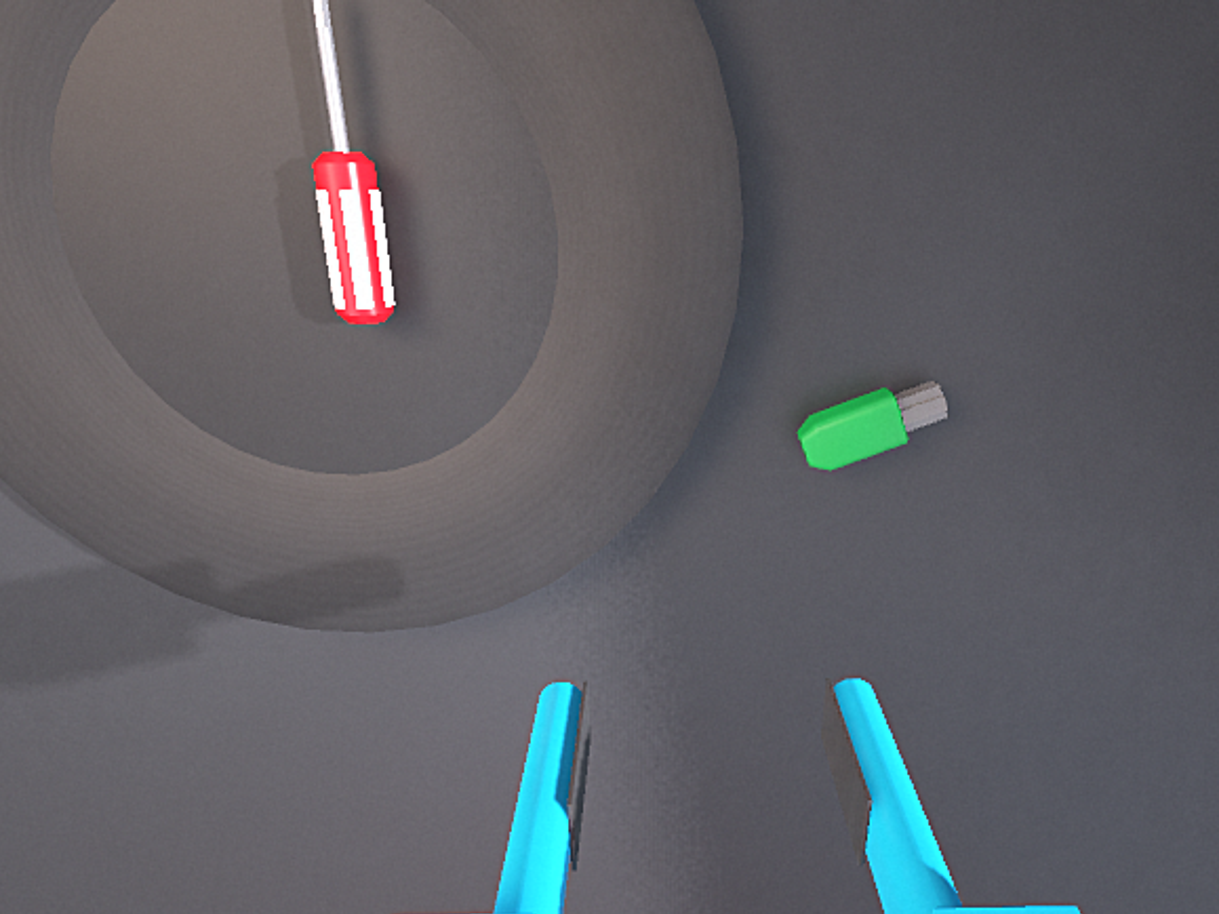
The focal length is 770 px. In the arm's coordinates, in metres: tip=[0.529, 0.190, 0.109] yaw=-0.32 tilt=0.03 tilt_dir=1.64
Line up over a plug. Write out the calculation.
Plug: at (868, 424)
Where the gripper would land: (689, 494)
Error right in the image ≈ 0.058 m
Error up in the image ≈ 0.030 m
Image right, in the arm's axes = (cos(yaw), sin(yaw)) = (cos(-0.32), sin(-0.32)) = (0.949, -0.315)
Image up, in the arm's axes = (-sin(yaw), cos(yaw)) = (0.315, 0.949)
Move = error right * image right + error up * image up = 0.058 * (0.949, -0.315) + 0.030 * (0.315, 0.949) = (0.064, 0.010) m
Goal = tip + move = (0.529, 0.190) + (0.064, 0.010) = (0.593, 0.200) m
Distance to move = sqrt(0.064^2 + 0.010^2) = 0.065 m
Lined up to begin with (within 0.02 m)? 0.065 >= 0.02, so no
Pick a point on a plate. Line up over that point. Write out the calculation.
Plate: at (190, 291)
Where the gripper would land: (689, 494)
Error right in the image ≈ -0.161 m
Error up in the image ≈ 0.071 m
Image right, in the arm's axes = (cos(yaw), sin(yaw)) = (cos(-0.32), sin(-0.32)) = (0.949, -0.315)
Image up, in the arm's axes = (-sin(yaw), cos(yaw)) = (0.315, 0.949)
Move = error right * image right + error up * image up = -0.161 * (0.949, -0.315) + 0.071 * (0.315, 0.949) = (-0.130, 0.118) m
Goal = tip + move = (0.529, 0.190) + (-0.130, 0.118) = (0.399, 0.308) m
Distance to move = sqrt((-0.130)^2 + 0.118^2) = 0.176 m
Lined up to begin with (within 0.02 m)? 0.176 >= 0.02, so no
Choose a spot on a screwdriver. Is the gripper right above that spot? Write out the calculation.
Screwdriver: at (350, 205)
Where the gripper would land: (689, 494)
Error right in the image ≈ -0.098 m
Error up in the image ≈ 0.097 m
Image right, in the arm's axes = (cos(yaw), sin(yaw)) = (cos(-0.32), sin(-0.32)) = (0.949, -0.315)
Image up, in the arm's axes = (-sin(yaw), cos(yaw)) = (0.315, 0.949)
Move = error right * image right + error up * image up = -0.098 * (0.949, -0.315) + 0.097 * (0.315, 0.949) = (-0.062, 0.123) m
Goal = tip + move = (0.529, 0.190) + (-0.062, 0.123) = (0.467, 0.313) m
Distance to move = sqrt((-0.062)^2 + 0.123^2) = 0.138 m
Lined up (within 0.02 m)? 0.138 >= 0.02, so no
